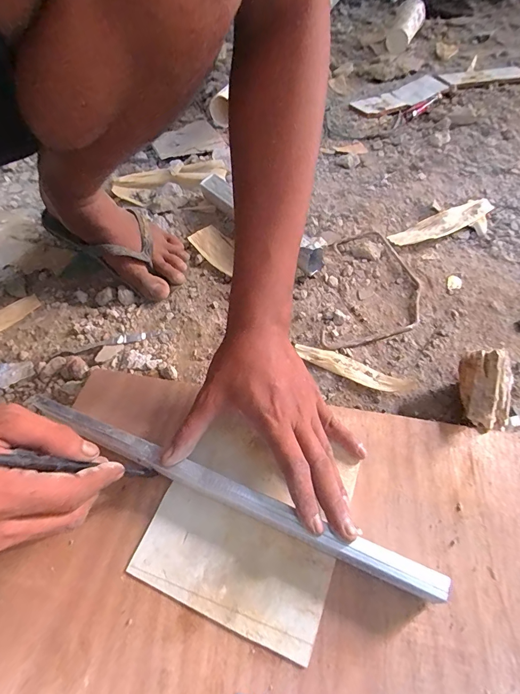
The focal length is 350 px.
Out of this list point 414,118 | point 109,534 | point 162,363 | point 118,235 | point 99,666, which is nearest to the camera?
point 99,666

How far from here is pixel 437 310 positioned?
433 mm

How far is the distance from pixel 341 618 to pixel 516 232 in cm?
53.5

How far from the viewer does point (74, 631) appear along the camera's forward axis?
0.257 meters

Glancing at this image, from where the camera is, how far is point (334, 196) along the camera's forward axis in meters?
0.565

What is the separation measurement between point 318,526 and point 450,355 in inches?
10.03

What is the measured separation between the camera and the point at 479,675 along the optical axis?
9.04 inches

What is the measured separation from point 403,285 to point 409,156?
296 millimetres

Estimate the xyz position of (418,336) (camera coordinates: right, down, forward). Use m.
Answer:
(0.184, -0.012, 0.411)

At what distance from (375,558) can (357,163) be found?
1.936ft

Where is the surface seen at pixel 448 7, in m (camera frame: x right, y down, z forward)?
(0.699, -1.258, 1.312)

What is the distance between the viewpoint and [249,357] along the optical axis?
29.1cm

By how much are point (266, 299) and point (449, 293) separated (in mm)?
276

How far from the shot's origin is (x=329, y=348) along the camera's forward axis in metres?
0.404

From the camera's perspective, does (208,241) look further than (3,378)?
Yes

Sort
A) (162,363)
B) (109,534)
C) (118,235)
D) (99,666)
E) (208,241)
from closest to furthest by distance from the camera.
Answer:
(99,666) → (109,534) → (162,363) → (118,235) → (208,241)

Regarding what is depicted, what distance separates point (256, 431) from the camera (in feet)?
1.088

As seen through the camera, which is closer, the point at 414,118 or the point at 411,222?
the point at 411,222

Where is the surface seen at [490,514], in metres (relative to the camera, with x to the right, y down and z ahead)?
(0.185, 0.134, 0.283)

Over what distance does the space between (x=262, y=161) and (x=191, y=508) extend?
0.955ft

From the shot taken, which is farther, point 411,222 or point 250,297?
point 411,222

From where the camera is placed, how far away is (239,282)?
303 mm

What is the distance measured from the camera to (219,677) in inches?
9.34
